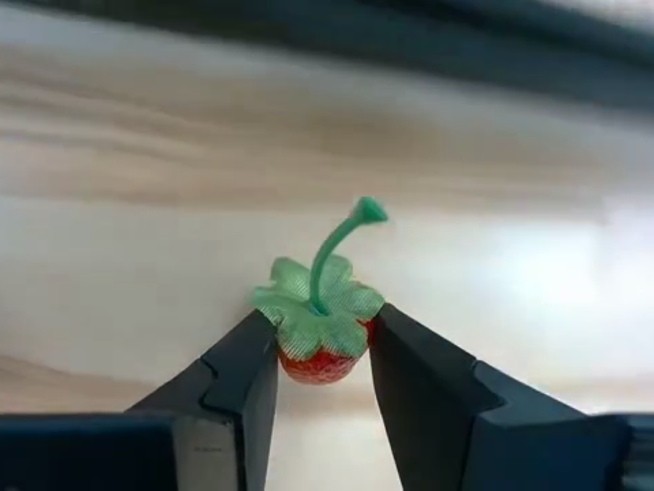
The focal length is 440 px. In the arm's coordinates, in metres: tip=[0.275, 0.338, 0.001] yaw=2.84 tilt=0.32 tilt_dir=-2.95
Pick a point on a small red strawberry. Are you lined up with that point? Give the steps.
Small red strawberry: at (320, 345)
Going straight down, the gripper lands at: (331, 327)
Offset right in the image ≈ -0.005 m
Offset up in the image ≈ -0.001 m
Image right, in the arm's axes = (cos(yaw), sin(yaw)) = (cos(2.84), sin(2.84)) = (-0.955, 0.297)
Image up, in the arm's axes = (-sin(yaw), cos(yaw)) = (-0.297, -0.955)
Move = offset right * image right + offset up * image up = -0.005 * (-0.955, 0.297) + (-0.001) * (-0.297, -0.955) = (0.005, -0.001) m
Target = tip + move = (0.275, 0.338) + (0.005, -0.001) = (0.280, 0.337) m
Length of the move = sqrt(0.005^2 + (-0.001)^2) = 0.005 m
Lined up (within 0.02 m)? 0.005 < 0.02, so yes
